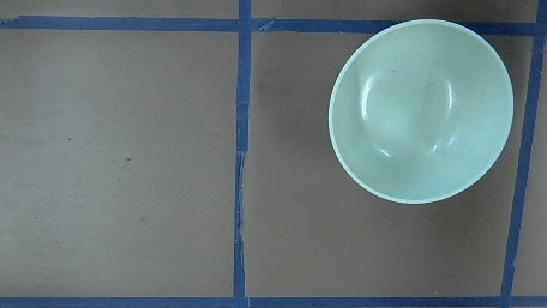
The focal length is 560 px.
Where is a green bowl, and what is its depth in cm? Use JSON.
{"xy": [422, 110], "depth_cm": 45.2}
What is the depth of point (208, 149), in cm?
46.1
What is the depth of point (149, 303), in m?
0.491
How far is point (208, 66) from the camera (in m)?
0.445
